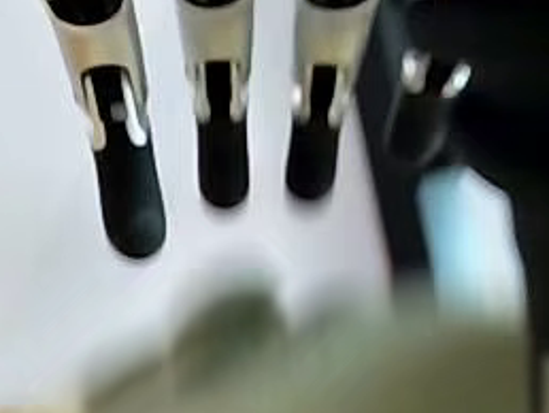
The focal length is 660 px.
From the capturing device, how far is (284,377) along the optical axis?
113 mm

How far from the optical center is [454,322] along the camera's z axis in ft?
0.323

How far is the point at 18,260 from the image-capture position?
6.91 inches

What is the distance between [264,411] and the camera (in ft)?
0.363

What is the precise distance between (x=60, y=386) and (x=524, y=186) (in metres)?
0.147

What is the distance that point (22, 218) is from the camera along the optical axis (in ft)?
0.592

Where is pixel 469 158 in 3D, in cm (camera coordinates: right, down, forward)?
(1.7, -0.4, 5.6)

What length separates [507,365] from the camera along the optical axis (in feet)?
0.306

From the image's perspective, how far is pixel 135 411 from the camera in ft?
0.381

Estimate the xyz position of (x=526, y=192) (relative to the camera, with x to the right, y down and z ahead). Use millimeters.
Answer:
(19, -1, 49)

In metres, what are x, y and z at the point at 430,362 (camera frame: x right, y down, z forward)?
(0.023, 0.024, 0.096)

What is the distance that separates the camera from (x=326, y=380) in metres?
0.103

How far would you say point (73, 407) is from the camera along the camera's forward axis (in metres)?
0.121
